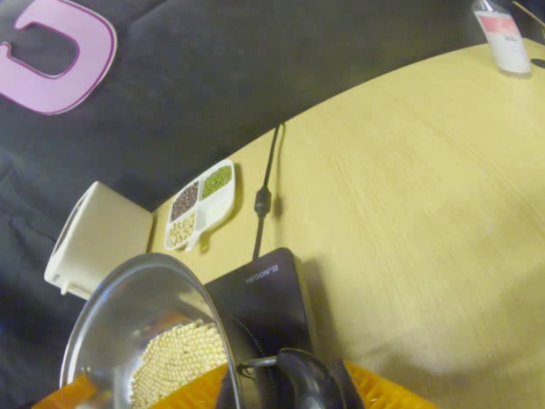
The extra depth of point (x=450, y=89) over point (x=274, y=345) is 14 centimeters.
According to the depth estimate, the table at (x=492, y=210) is 20 centimeters from the camera.
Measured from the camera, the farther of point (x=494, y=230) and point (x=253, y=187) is point (x=253, y=187).
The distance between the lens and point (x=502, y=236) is 18 centimeters.
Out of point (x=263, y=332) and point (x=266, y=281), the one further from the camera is point (x=266, y=281).
